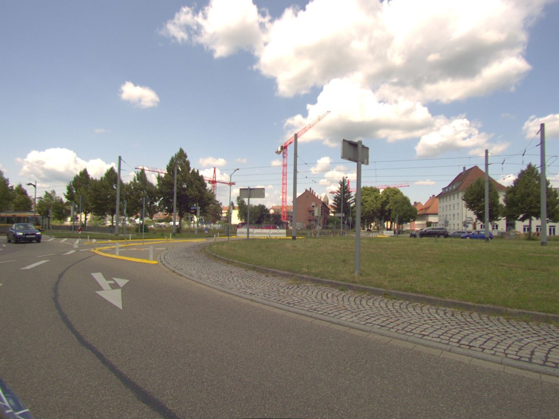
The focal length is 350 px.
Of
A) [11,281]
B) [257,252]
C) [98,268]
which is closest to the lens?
[11,281]

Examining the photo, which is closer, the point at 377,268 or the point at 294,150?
the point at 377,268

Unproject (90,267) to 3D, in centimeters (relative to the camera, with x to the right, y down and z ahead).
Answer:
(-631, 189, 1146)

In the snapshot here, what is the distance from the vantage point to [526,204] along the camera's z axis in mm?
55668

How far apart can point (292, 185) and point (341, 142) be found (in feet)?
66.7

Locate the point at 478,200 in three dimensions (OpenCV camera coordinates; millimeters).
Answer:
(38323, -1690, 68308)

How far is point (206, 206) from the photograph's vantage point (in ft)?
205

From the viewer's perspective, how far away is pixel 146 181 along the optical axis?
67.4m

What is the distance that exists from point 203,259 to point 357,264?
5.82 metres

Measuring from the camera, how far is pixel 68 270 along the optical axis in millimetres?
10883

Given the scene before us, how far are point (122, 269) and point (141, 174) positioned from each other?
6112cm

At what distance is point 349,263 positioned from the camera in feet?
34.7

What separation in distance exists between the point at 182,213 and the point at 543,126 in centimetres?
5223

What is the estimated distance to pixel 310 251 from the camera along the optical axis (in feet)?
47.8

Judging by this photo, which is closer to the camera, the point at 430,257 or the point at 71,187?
the point at 430,257

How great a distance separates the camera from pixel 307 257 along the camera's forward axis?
12337 millimetres

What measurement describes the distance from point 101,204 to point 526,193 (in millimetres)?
76028

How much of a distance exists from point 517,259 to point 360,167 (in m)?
7.27

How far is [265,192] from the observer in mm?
26835

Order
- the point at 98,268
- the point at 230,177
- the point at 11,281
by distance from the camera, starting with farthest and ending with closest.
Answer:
the point at 230,177 > the point at 98,268 > the point at 11,281

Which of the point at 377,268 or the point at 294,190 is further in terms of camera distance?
the point at 294,190

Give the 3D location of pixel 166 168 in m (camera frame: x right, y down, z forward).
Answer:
(-20.40, -7.19, 62.24)

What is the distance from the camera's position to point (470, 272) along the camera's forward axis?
8983 millimetres
